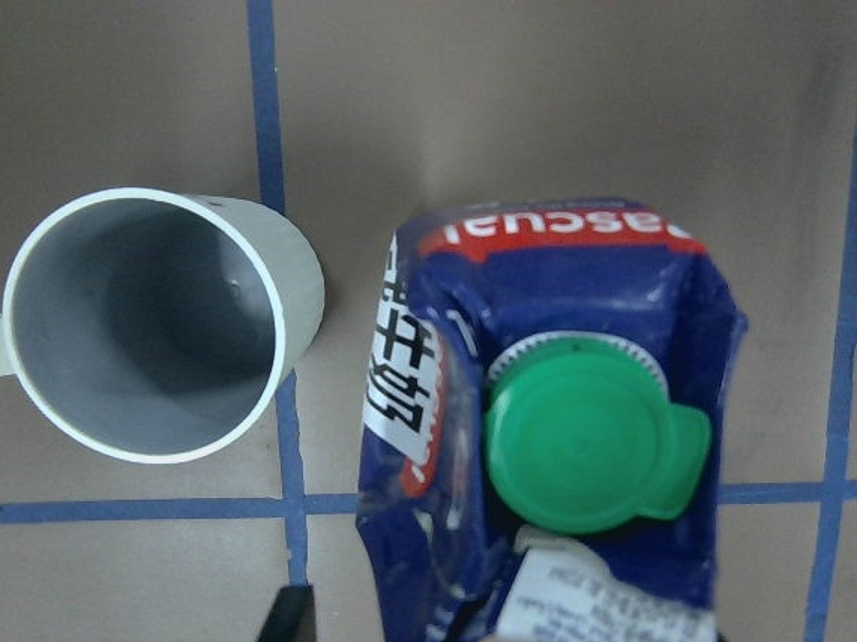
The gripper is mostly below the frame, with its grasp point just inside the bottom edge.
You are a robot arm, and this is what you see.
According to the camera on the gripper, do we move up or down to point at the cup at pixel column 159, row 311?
up
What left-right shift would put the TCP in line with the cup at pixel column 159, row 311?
left by 125 millimeters
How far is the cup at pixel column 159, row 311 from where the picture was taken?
298 millimeters
